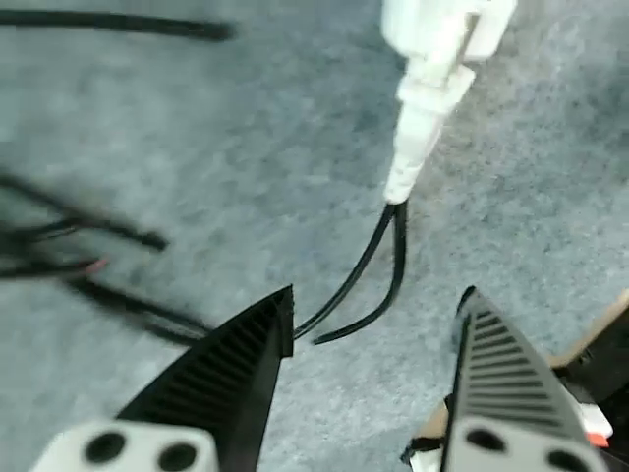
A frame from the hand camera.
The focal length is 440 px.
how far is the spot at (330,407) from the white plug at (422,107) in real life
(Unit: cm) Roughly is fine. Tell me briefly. I'd say 17 cm.
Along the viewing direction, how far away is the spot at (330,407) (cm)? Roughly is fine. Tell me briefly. It's 23 cm away.
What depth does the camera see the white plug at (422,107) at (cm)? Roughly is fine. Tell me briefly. Its depth is about 10 cm.
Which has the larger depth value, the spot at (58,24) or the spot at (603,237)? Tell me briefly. The spot at (603,237) is farther.
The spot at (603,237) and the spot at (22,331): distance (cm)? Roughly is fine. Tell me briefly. ~23 cm
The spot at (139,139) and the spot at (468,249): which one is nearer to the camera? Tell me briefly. The spot at (139,139) is in front.
